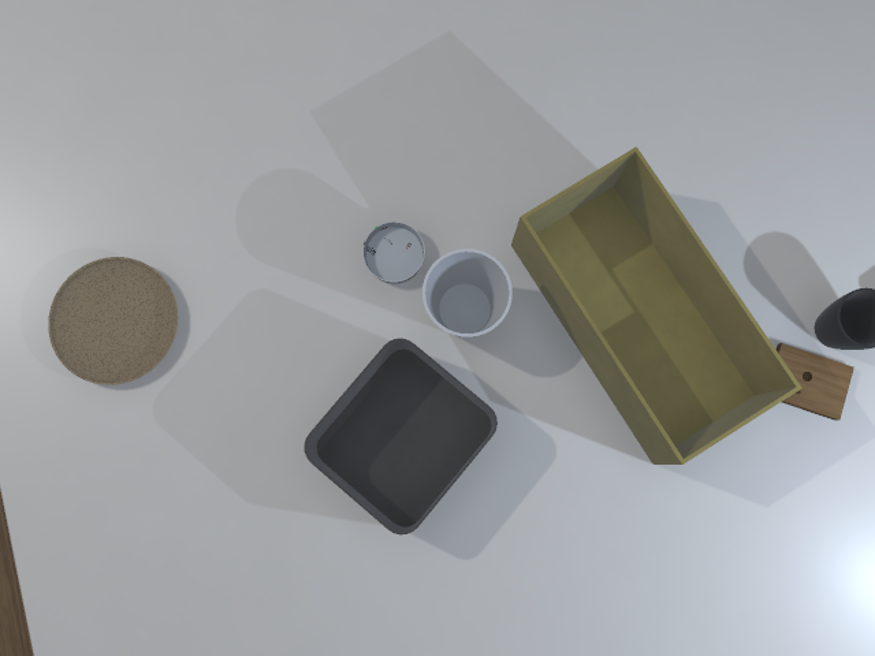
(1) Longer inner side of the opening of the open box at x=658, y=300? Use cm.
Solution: About 25.8 cm.
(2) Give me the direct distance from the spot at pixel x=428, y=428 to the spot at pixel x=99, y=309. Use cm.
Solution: About 36.1 cm.
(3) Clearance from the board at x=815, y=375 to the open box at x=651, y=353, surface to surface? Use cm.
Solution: About 0.5 cm.
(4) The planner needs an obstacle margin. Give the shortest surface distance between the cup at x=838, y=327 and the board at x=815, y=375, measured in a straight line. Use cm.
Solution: About 1.1 cm.
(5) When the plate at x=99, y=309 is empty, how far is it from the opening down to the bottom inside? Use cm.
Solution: About 1.0 cm.
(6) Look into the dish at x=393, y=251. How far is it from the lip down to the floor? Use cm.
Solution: About 1.3 cm.
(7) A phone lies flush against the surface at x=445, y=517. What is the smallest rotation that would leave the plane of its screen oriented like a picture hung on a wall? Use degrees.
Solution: About 90 degrees.
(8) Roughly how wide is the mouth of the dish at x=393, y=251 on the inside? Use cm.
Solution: About 6.2 cm.
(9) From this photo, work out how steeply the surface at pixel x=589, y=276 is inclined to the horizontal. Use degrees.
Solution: About 0 degrees.
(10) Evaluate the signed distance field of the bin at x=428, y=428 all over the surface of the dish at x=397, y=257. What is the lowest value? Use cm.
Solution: About 6.5 cm.
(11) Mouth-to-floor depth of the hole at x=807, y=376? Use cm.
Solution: About 0.9 cm.
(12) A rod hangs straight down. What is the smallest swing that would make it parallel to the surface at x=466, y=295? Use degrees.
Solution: About 90 degrees.
